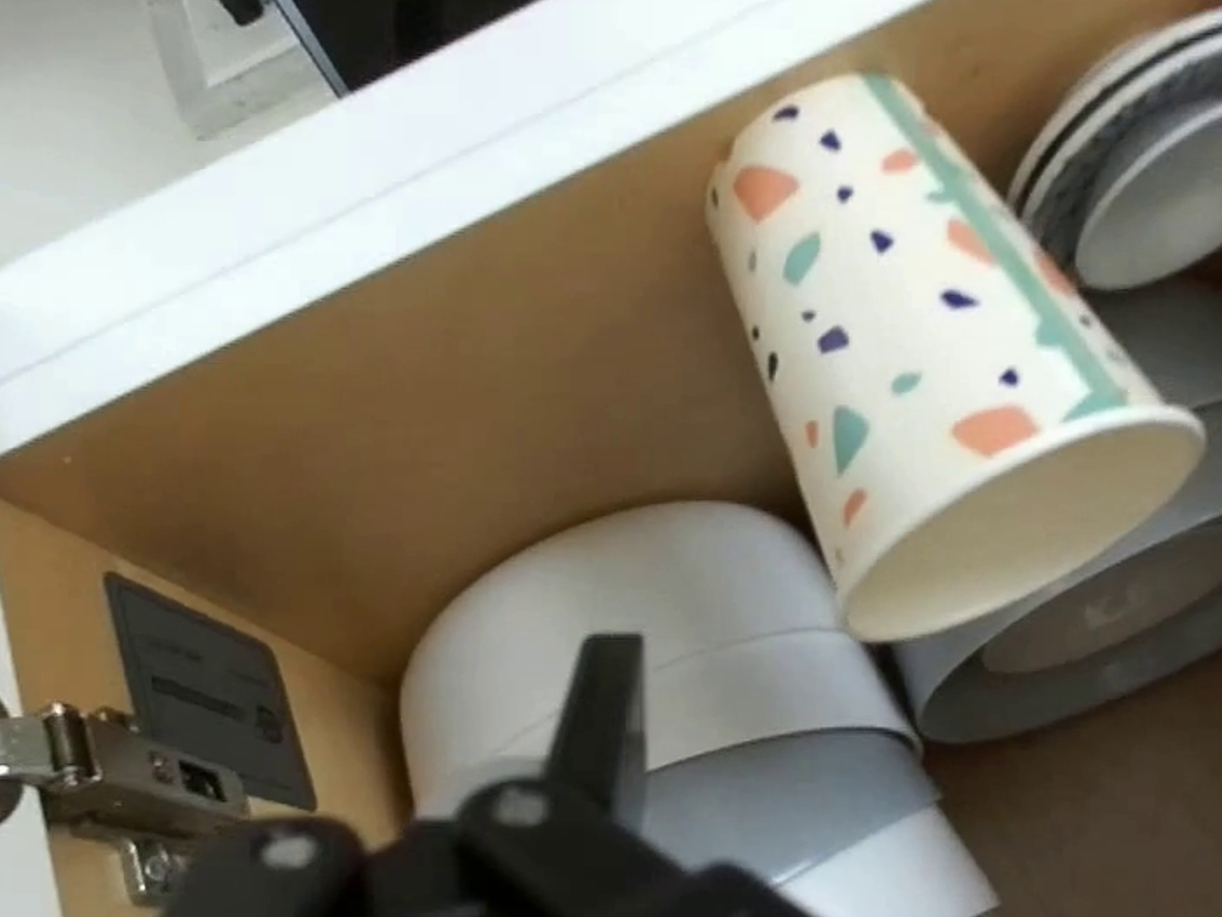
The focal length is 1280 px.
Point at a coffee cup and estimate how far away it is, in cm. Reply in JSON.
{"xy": [940, 346], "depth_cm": 25.5}
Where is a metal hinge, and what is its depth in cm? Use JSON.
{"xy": [40, 753], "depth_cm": 25.2}
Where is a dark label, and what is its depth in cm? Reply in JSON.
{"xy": [211, 687], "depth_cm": 35.8}
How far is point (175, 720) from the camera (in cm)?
33.3
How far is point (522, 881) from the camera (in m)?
0.105
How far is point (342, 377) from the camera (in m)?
0.315
